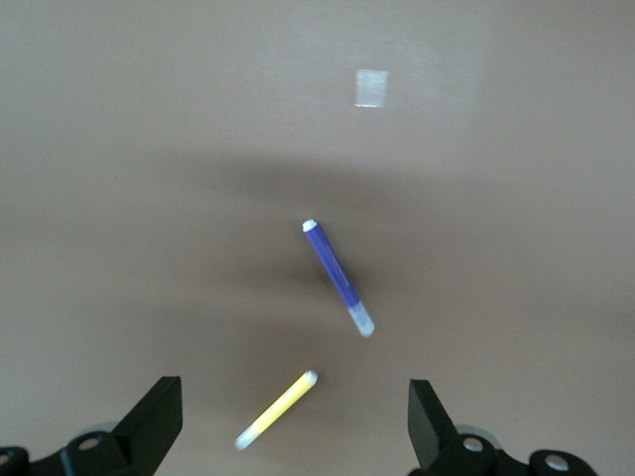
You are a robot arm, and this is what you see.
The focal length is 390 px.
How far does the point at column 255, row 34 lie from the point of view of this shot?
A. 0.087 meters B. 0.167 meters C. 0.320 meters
C.
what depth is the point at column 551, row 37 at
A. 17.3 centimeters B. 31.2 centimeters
B.
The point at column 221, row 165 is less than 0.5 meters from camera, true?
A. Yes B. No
A.
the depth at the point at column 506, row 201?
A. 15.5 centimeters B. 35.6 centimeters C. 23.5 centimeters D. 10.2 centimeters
B.
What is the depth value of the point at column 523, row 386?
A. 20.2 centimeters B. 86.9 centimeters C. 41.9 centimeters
C.
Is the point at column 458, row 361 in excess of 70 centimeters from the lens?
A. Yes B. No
B.
